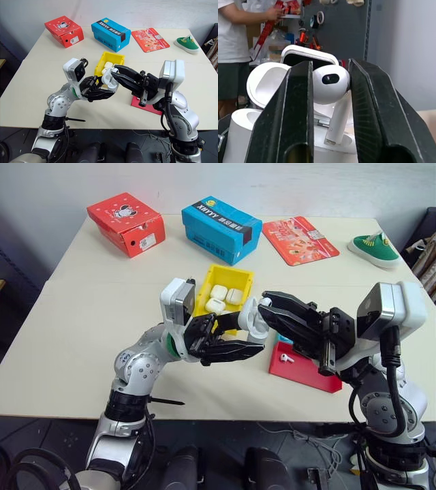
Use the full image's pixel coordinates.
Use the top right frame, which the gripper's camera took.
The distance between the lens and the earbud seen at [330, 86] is 9.3 centimeters.
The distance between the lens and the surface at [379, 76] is 7.8 centimeters.
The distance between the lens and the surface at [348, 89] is 10.0 centimeters.
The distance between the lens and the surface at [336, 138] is 11.4 centimeters.
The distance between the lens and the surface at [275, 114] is 6.6 centimeters.
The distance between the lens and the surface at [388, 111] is 6.6 centimeters.
